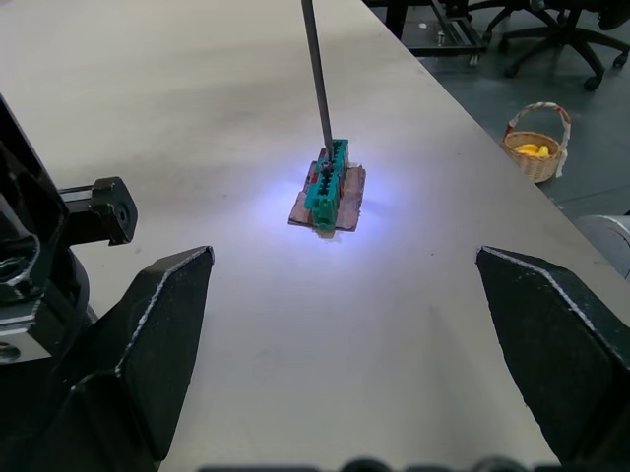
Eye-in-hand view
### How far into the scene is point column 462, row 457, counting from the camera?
9.6 centimetres

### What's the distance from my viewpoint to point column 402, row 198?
16.6 centimetres

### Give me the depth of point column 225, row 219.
16.5 centimetres

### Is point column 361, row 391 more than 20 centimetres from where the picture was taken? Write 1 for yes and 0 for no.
0

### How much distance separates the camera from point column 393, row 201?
16.6 centimetres

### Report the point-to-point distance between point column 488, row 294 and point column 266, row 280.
7.5 centimetres

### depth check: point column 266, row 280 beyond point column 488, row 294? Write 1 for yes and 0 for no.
1

